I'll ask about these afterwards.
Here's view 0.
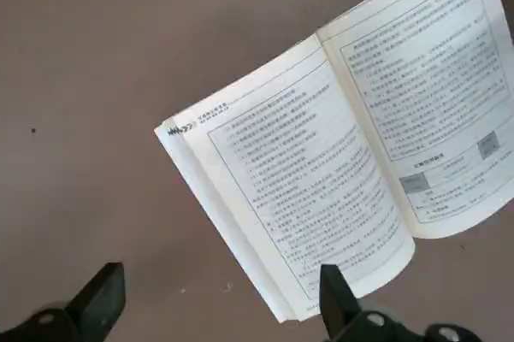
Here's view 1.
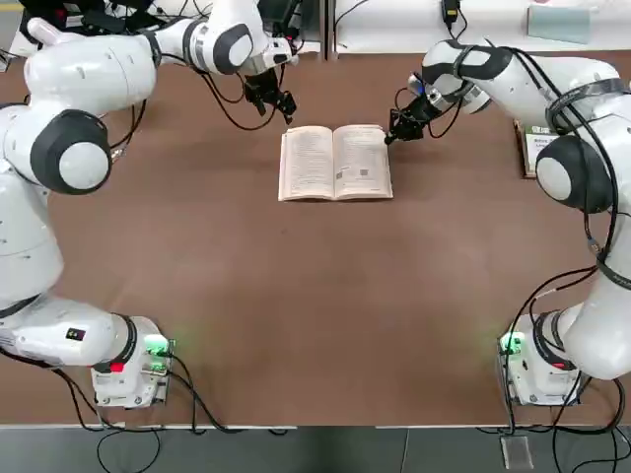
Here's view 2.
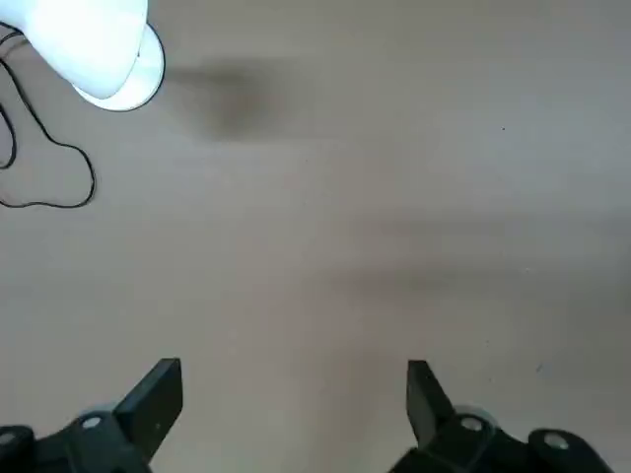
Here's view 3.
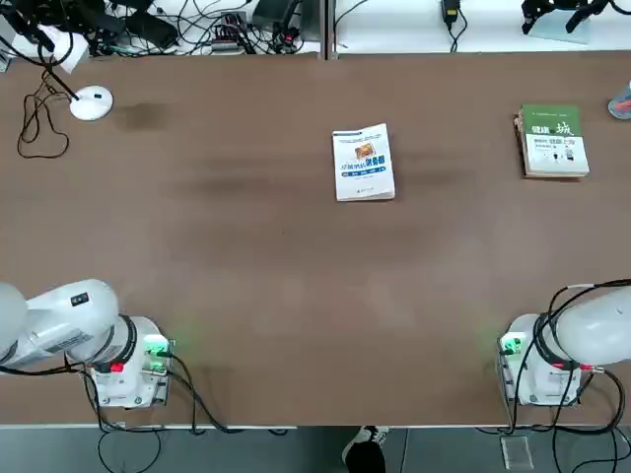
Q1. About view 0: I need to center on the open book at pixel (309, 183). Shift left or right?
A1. Right

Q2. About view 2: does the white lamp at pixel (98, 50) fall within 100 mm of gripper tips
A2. Nope

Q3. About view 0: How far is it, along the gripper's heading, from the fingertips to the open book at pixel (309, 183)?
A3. 131 mm

